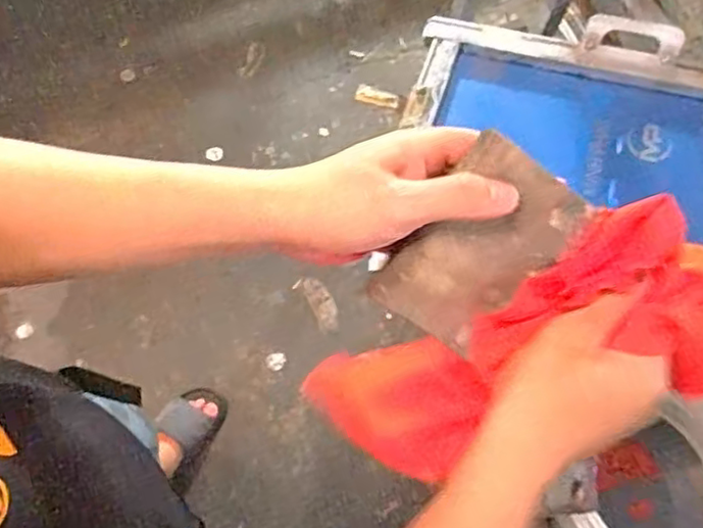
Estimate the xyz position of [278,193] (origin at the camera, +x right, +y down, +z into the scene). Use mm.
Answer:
(-40, -38, 357)

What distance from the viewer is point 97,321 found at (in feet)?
5.106

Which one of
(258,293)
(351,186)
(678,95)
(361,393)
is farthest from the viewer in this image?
(258,293)

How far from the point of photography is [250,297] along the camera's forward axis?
5.228 ft

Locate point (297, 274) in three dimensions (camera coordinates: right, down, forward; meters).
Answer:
(-0.134, 0.024, 1.607)

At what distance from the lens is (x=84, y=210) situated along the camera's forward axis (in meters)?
0.341

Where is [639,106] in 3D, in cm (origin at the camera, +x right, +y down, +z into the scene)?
(38.3, -21.2, 91.6)

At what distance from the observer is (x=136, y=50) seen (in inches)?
79.10

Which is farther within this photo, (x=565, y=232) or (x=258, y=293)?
(x=258, y=293)

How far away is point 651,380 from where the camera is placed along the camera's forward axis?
378mm

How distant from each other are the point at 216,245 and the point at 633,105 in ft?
2.425

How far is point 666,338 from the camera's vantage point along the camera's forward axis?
38.3 centimetres

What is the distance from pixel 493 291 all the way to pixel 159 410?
117.2cm

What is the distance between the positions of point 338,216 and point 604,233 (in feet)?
0.495

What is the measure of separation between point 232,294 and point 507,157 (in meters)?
1.304

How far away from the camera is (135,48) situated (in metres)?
2.009

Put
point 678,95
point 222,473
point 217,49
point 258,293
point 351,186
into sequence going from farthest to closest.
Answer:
point 217,49 > point 258,293 > point 222,473 > point 678,95 > point 351,186

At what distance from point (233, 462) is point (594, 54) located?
1053 millimetres

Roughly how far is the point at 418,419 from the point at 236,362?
1.119 meters

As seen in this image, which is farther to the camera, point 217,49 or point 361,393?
point 217,49

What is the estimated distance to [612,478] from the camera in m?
1.258

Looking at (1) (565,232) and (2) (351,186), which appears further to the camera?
(1) (565,232)

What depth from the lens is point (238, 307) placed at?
158.6 centimetres
